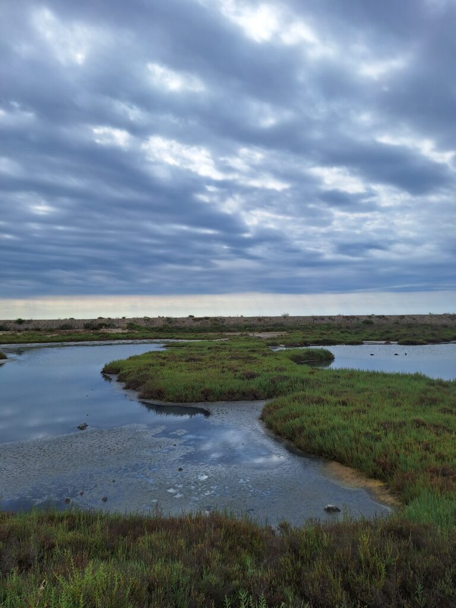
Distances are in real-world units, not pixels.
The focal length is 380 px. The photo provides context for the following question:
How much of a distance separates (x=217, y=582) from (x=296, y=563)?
49.0 inches

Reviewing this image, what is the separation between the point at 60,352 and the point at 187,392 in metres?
32.8

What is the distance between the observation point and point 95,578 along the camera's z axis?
4.68 m

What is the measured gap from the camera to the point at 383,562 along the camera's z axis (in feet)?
16.9

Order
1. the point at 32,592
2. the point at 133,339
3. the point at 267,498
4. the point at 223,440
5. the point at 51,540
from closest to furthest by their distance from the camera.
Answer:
the point at 32,592 → the point at 51,540 → the point at 267,498 → the point at 223,440 → the point at 133,339

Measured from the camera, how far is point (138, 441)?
13.8 m

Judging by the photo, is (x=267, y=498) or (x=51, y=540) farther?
(x=267, y=498)

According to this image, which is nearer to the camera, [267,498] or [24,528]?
[24,528]

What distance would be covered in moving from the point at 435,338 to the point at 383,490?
2326 inches

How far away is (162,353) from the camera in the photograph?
3603 cm

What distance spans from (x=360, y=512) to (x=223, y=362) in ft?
69.0

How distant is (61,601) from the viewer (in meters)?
3.94

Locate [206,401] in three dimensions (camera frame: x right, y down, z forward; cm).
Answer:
(-111, 510, 2002)

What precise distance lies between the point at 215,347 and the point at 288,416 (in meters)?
27.7

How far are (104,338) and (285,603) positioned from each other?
66006 millimetres

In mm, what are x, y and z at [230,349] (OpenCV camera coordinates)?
(217, 4741, 39750)

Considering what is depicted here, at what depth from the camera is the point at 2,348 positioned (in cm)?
5294

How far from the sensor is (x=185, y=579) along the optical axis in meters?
4.77

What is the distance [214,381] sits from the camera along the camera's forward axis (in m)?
21.7

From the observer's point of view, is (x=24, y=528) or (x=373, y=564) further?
(x=24, y=528)

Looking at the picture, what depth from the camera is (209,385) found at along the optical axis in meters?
21.0

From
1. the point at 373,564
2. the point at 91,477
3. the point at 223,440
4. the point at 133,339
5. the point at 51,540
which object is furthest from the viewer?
the point at 133,339

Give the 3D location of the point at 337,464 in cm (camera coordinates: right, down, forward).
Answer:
(324, 473, 1127)
